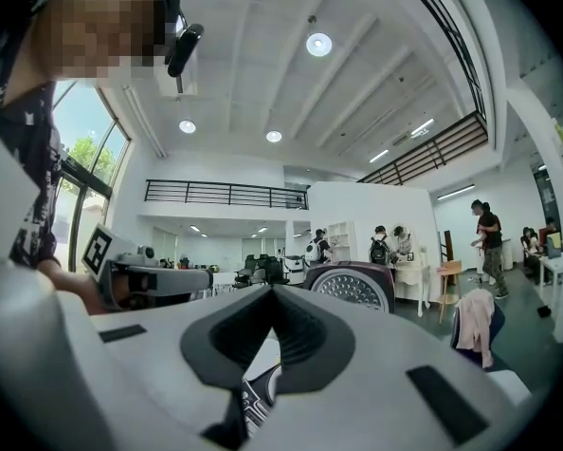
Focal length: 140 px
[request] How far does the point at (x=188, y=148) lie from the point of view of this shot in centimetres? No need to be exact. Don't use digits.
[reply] Four hundred fifty-seven centimetres.
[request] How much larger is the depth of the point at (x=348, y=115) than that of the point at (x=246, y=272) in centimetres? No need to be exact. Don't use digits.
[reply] Sixty-five centimetres.
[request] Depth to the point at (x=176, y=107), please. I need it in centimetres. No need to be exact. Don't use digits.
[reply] Three hundred thirty-three centimetres.
